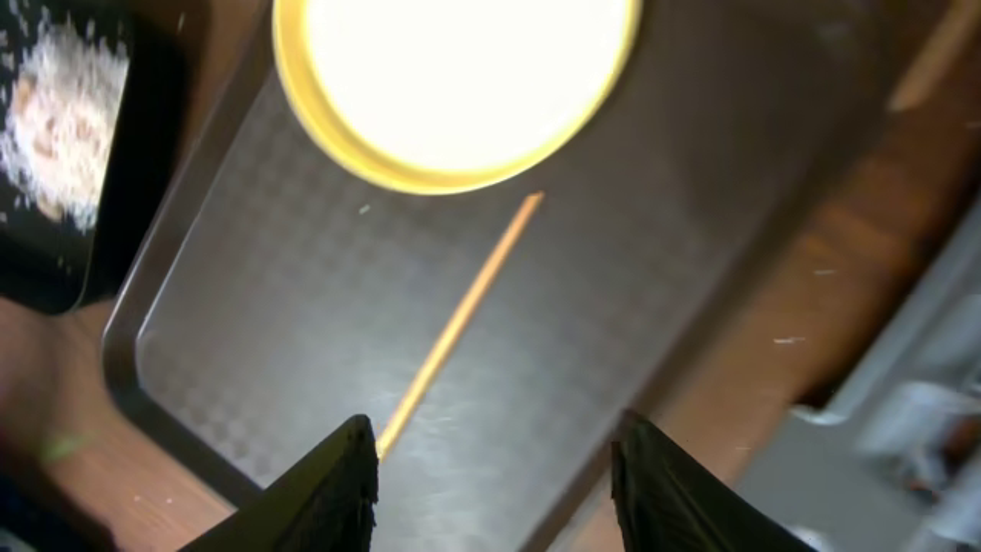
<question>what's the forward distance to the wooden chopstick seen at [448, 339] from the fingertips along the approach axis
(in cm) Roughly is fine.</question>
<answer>About 17 cm.</answer>
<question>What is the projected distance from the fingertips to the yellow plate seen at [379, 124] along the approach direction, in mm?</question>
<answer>Approx. 212 mm.</answer>
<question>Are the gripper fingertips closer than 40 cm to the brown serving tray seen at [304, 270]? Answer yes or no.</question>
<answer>yes</answer>
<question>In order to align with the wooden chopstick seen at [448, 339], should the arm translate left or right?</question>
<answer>Easy: left.</answer>
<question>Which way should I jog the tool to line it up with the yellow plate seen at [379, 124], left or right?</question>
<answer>The answer is left.</answer>
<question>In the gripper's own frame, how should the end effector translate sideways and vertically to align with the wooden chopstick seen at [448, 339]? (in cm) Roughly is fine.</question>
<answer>The sideways and vertical offset from the gripper's axis to the wooden chopstick seen at [448, 339] is 2 cm to the left and 8 cm down.</answer>
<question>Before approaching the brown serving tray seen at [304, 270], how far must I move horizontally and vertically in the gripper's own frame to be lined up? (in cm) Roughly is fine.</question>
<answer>Move 11 cm to the left and 5 cm down.</answer>
